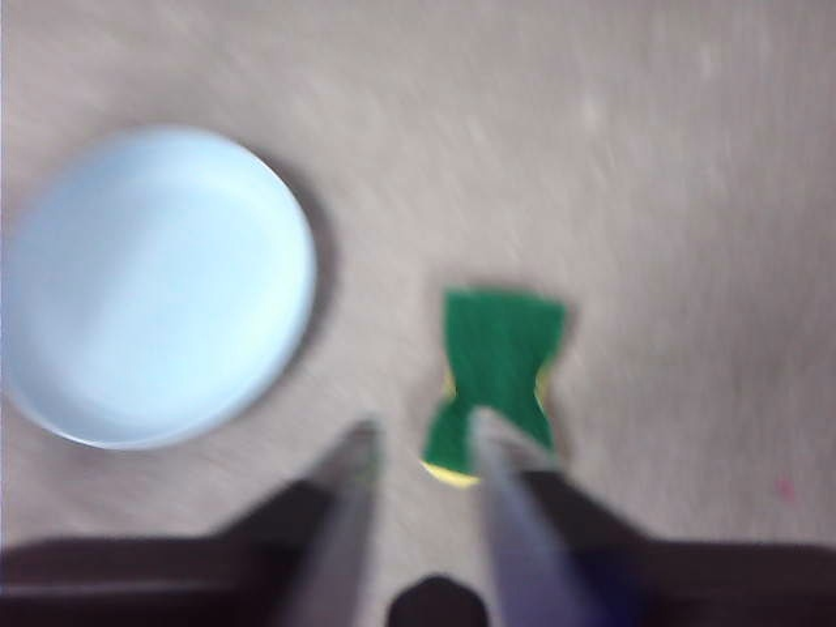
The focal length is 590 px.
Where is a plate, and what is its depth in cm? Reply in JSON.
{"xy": [152, 282], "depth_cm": 37.4}
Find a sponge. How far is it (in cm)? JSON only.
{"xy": [498, 374], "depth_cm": 30.5}
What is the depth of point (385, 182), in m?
0.388
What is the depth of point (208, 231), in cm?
38.1
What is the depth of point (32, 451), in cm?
35.3
